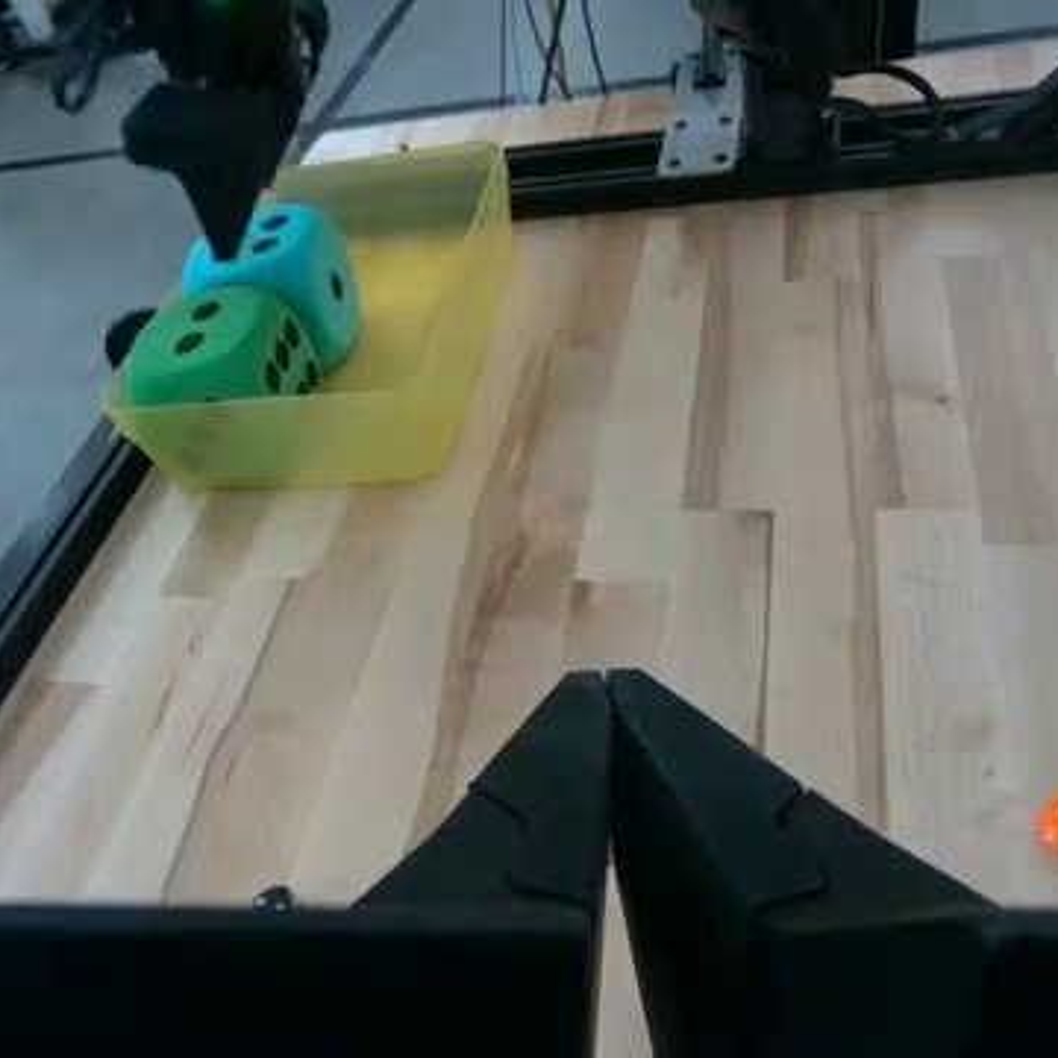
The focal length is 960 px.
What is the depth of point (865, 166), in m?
0.593
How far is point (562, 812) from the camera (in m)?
0.070
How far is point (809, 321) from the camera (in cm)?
52.4
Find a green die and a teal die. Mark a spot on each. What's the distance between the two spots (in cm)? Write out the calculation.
Green die: at (221, 348), depth ≈ 48.2 cm
Teal die: at (292, 263), depth ≈ 52.8 cm
Gap in the image plane ≈ 6.2 cm
Depth gap = 52.8 - 48.2 = 4.6 cm
Total distance = sqrt(gap in the image plane^2 + depth gap^2) = sqrt(6.2^2 + 4.6^2) = 7.7 cm
